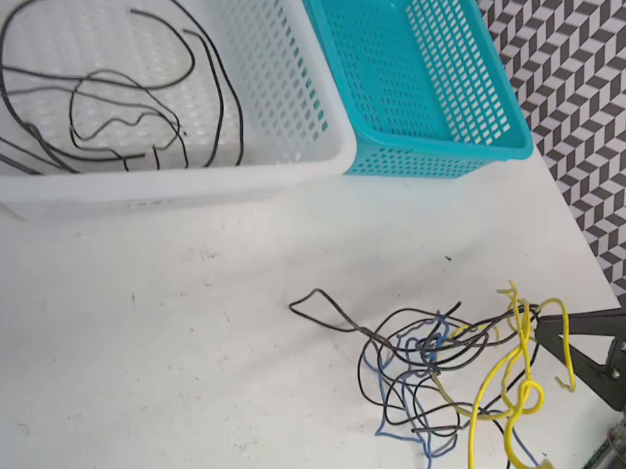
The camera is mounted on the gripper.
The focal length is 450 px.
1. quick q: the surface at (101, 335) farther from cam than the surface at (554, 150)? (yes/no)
No.
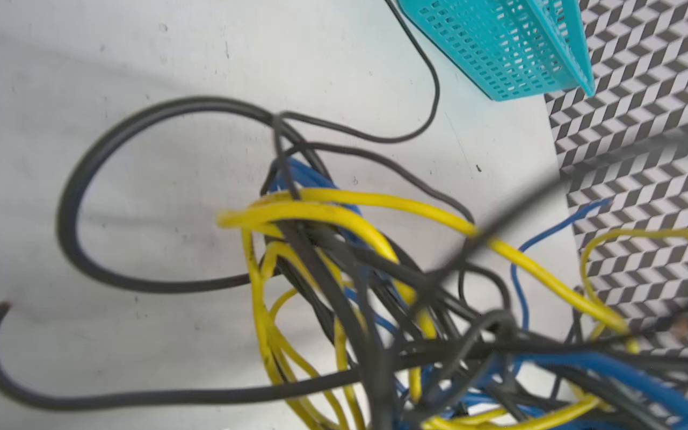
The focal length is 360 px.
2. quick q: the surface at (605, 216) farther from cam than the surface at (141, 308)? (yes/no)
Yes.
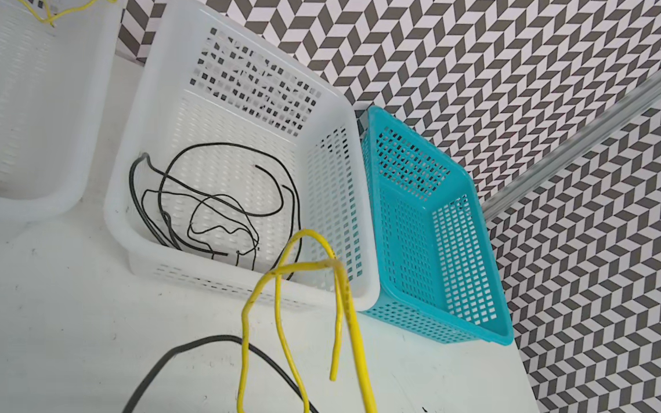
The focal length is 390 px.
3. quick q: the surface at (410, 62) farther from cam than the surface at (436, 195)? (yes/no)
No.
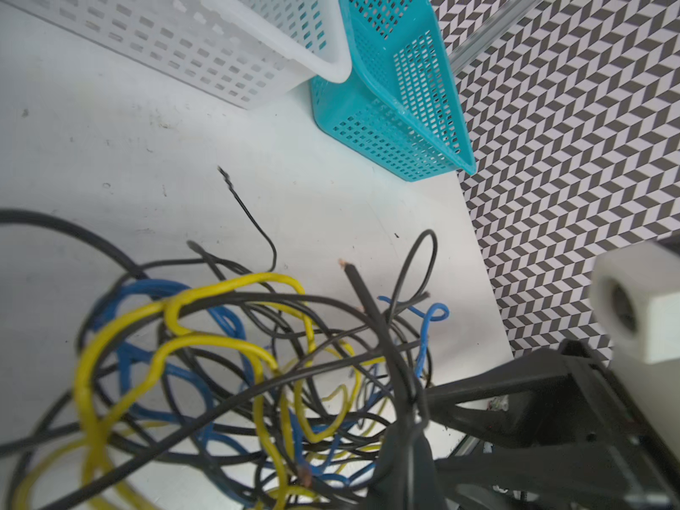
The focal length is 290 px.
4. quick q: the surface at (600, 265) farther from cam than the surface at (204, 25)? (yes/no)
No.
